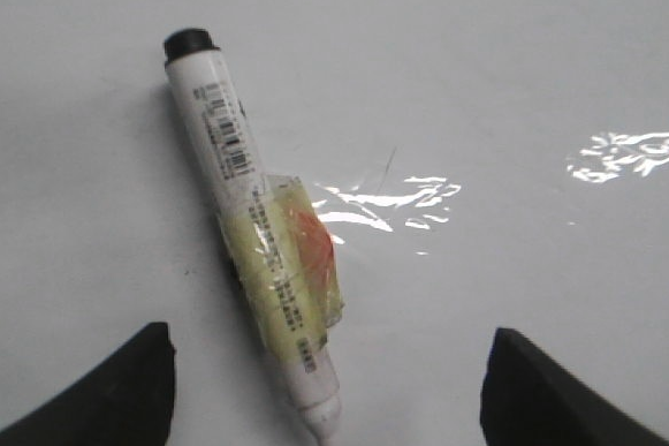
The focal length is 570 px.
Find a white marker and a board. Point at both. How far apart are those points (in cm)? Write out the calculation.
White marker: at (250, 228), depth ≈ 15.4 cm
Board: at (538, 77), depth ≈ 19.5 cm
Gap in the image plane ≈ 10.5 cm
Depth gap = 19.5 - 15.4 = 4.1 cm
Straight-line distance = √(gap in the image plane² + depth gap²) = √(10.5² + 4.1²) = 11.3 cm
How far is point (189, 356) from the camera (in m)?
0.176
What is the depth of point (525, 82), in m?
0.194
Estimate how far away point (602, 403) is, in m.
0.088
